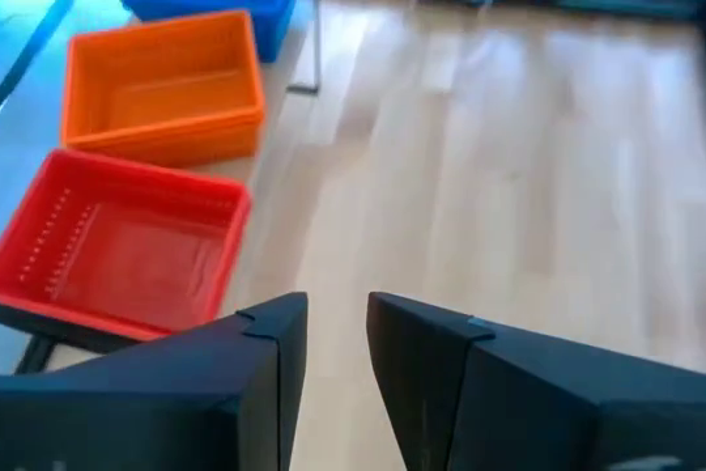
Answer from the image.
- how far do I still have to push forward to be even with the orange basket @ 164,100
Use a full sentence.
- The approach depth from the fingertips to the orange basket @ 164,100 is about 317 millimetres.
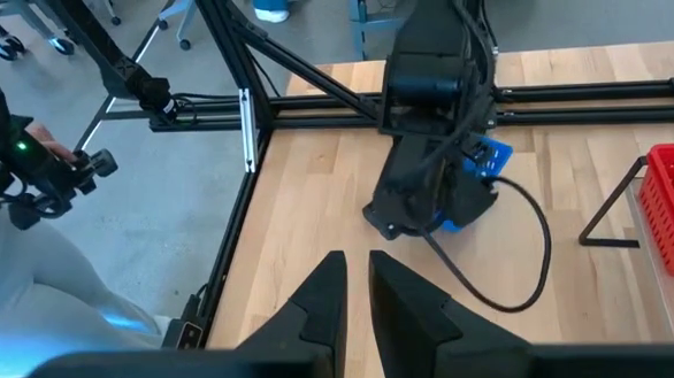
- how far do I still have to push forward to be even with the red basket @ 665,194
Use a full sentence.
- The approach depth from the fingertips to the red basket @ 665,194 is about 205 millimetres.
